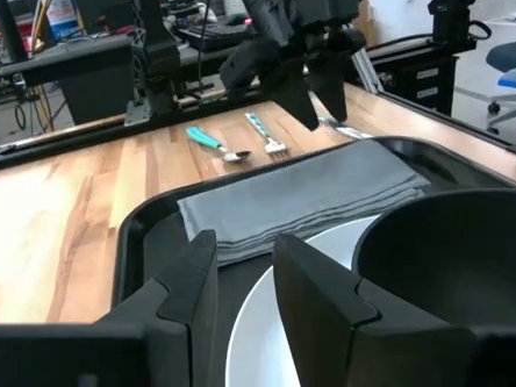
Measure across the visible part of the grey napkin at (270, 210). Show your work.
Actual size ≈ 24.3 cm
Endpoints: (189, 237), (406, 166)
Apparent size = √((406 - 189)² + (237 - 166)²) = 228 px
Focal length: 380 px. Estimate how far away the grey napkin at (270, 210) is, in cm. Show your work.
Depth = focal length × actual size / apparent size = 380 × 24.3 / 228 = 40.5 cm
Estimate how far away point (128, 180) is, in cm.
53.7
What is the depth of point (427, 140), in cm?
45.1
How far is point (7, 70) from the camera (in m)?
0.959
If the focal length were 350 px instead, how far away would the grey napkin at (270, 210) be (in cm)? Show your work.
Depth = focal length × actual size / apparent size = 350 × 24.3 / 228 = 37.3 cm
